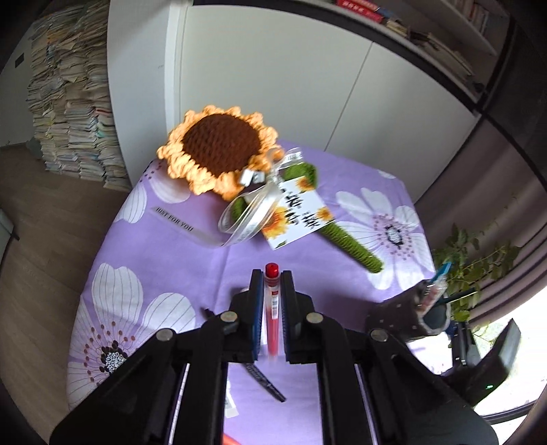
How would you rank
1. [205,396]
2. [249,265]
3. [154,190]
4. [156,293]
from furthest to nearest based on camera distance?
[154,190], [249,265], [156,293], [205,396]

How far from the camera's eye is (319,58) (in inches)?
17.15

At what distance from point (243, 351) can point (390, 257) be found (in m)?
0.342

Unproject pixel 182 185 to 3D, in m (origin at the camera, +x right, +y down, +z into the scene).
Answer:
(-0.150, -0.062, 0.315)

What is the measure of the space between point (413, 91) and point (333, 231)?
0.576 m

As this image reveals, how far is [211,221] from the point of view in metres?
0.290

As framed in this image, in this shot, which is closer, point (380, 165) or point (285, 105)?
point (285, 105)

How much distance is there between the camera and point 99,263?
0.674ft

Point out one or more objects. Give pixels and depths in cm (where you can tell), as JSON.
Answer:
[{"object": "crocheted sunflower", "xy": [219, 151], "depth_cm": 28.8}, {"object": "tabletop", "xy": [164, 246], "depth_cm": 24.9}, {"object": "red pen", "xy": [272, 308]}]

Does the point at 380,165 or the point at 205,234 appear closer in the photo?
the point at 205,234

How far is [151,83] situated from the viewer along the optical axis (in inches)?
17.00

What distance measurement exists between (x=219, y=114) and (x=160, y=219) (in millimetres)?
198

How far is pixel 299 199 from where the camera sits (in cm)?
30.8

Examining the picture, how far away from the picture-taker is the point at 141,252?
0.234m

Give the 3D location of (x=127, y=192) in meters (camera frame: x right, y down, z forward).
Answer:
(-0.760, -0.159, 0.882)

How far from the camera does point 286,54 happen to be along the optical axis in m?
0.433

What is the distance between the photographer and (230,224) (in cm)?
26.9

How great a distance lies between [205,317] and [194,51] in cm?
65.2
